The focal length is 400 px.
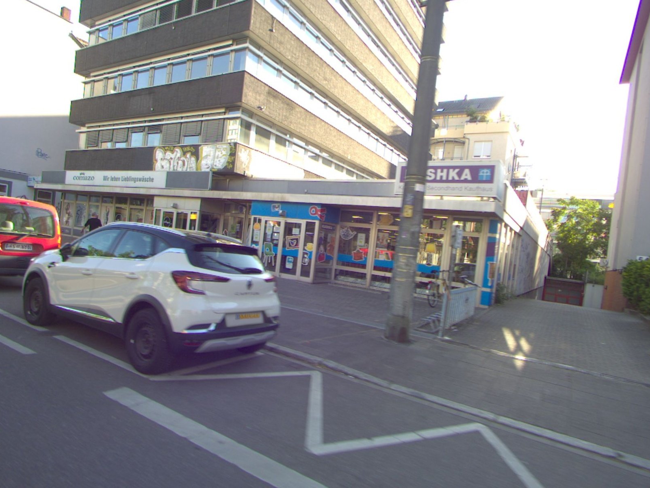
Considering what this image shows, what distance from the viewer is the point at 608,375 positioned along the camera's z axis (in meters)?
6.44

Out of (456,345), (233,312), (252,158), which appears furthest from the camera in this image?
(252,158)

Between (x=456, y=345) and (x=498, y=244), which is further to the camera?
(x=498, y=244)

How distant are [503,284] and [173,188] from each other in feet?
47.4

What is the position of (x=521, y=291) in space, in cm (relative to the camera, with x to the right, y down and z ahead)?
(968, 226, 1993)

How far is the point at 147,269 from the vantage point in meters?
4.47

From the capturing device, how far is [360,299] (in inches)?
475

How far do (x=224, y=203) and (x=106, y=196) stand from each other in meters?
9.86

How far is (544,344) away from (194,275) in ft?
24.1

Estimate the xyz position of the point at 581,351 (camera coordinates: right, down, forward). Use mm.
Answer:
(5064, 2045, 7930)

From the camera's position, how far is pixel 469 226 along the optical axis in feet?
59.4

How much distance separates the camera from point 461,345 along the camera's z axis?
7.55 m

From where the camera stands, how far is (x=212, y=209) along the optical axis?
18063mm

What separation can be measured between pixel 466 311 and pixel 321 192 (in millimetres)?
8088

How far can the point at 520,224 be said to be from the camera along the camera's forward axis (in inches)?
648

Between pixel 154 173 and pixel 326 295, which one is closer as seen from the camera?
pixel 326 295

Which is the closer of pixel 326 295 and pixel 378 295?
pixel 326 295

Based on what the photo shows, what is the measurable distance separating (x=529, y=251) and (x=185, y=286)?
21193mm

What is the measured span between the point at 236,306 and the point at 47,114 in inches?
1329

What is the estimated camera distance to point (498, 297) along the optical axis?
14.0 meters

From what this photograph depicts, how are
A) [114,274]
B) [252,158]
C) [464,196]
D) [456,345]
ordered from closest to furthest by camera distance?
1. [114,274]
2. [456,345]
3. [464,196]
4. [252,158]

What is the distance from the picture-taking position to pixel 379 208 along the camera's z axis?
13060 mm

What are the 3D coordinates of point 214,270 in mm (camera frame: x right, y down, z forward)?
(-1299, 297, 4679)
